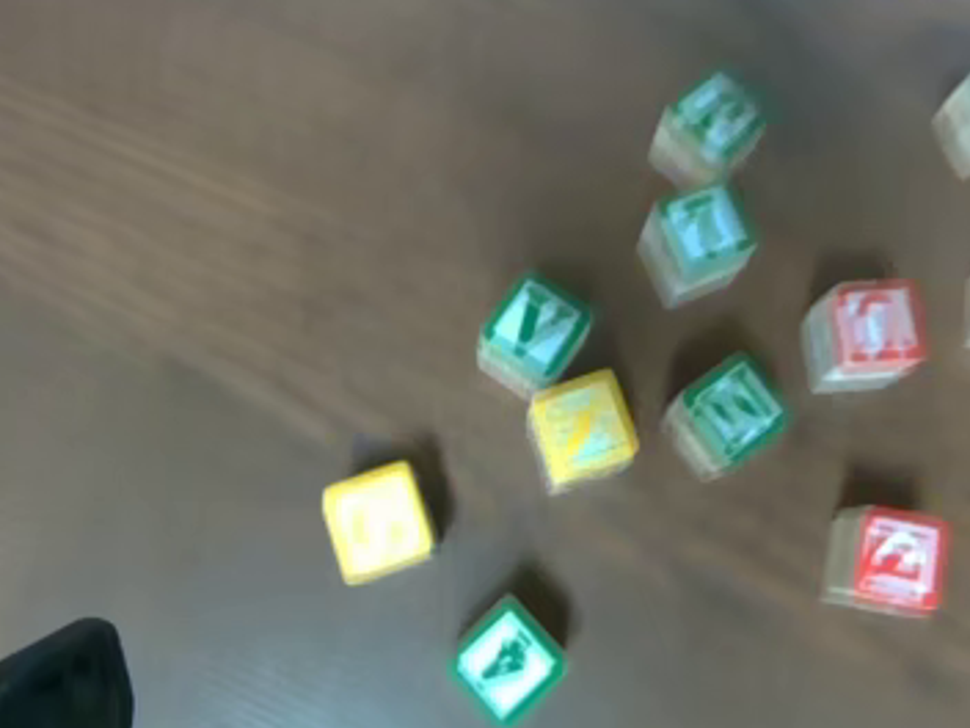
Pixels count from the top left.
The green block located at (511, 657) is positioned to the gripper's left.
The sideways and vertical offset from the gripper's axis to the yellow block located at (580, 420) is 1.0 cm to the right and 8.3 cm down.
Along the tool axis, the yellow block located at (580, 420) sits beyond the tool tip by 19.6 cm.
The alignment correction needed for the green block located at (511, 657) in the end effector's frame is 1.3 cm to the left and 14.2 cm down.
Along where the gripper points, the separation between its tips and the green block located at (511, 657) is 14.6 cm.
